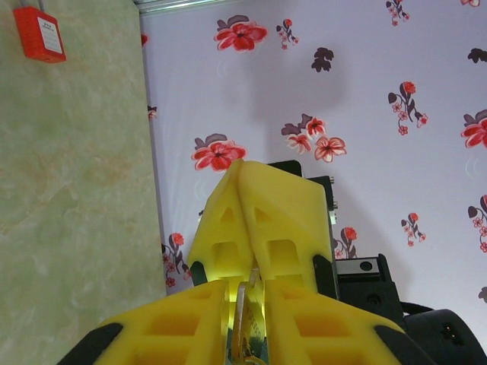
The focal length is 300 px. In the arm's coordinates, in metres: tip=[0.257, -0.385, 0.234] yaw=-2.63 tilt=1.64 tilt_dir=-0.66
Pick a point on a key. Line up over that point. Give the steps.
Key: at (248, 328)
Spot straight below the gripper: (246, 275)
Gap right in the image ≈ 0.017 m
Gap up in the image ≈ -0.001 m
Image right, in the arm's axes = (cos(yaw), sin(yaw)) = (cos(-2.63), sin(-2.63)) = (-0.872, -0.490)
Image up, in the arm's axes = (-sin(yaw), cos(yaw)) = (0.490, -0.872)
Move = gap right · image right + gap up · image up = 0.017 · (-0.872, -0.490) + (-0.001) · (0.490, -0.872) = (-0.015, -0.007) m
Goal = tip + move = (0.257, -0.385) + (-0.015, -0.007) = (0.242, -0.392) m
Distance to move = √((-0.015)² + (-0.007)²) = 0.017 m
Already lined up (within 0.02 m)? 0.017 < 0.02, so yes
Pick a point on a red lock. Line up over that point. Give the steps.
Red lock: at (38, 34)
Spot straight below the gripper: (246, 275)
Gap right in the image ≈ -0.189 m
Gap up in the image ≈ 0.219 m
Image right, in the arm's axes = (cos(yaw), sin(yaw)) = (cos(-2.63), sin(-2.63)) = (-0.872, -0.490)
Image up, in the arm's axes = (-sin(yaw), cos(yaw)) = (0.490, -0.872)
Move = gap right · image right + gap up · image up = -0.189 · (-0.872, -0.490) + 0.219 · (0.490, -0.872) = (0.272, -0.098) m
Goal = tip + move = (0.257, -0.385) + (0.272, -0.098) = (0.529, -0.483) m
Distance to move = √(0.272² + (-0.098)²) = 0.289 m
Already lined up (within 0.02 m)? 0.289 ≥ 0.02, so no
